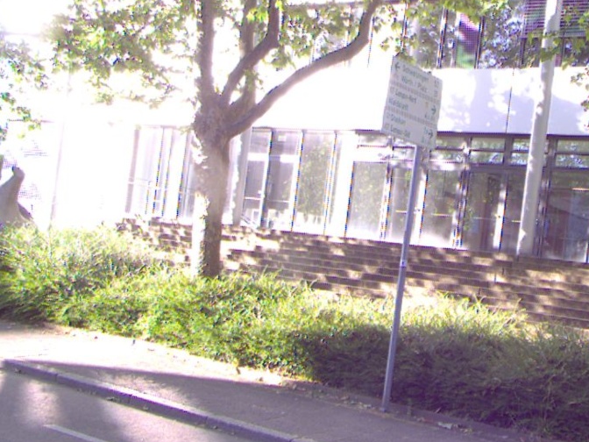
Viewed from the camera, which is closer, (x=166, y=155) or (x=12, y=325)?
(x=12, y=325)

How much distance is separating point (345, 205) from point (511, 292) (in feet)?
36.1

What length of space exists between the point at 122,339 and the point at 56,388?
2.58m

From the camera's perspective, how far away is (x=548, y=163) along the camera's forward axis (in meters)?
22.1

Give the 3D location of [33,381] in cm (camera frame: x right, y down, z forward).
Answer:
(-276, 167, 956)

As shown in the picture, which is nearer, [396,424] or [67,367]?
[396,424]

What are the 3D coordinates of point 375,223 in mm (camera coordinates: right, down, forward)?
(2554, 81, 26688)

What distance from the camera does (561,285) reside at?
638 inches

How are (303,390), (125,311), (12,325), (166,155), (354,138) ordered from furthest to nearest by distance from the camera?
(166,155), (354,138), (12,325), (125,311), (303,390)

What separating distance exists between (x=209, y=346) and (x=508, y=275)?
27.2ft

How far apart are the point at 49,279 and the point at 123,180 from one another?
1925 centimetres

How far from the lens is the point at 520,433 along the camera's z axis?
8.35 m

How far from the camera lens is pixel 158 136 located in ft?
107

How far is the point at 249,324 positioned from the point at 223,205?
186cm

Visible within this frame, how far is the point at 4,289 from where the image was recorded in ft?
43.9

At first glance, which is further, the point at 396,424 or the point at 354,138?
the point at 354,138

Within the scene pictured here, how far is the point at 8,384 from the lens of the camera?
9145mm

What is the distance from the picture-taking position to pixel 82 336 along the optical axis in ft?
40.6

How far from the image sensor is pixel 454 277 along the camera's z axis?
17614mm

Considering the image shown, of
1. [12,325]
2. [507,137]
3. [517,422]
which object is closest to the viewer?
[517,422]

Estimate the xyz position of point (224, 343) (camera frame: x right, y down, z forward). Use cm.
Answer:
(-84, 148, 1087)

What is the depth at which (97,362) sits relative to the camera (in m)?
10.5

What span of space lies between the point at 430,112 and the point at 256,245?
12.3 metres
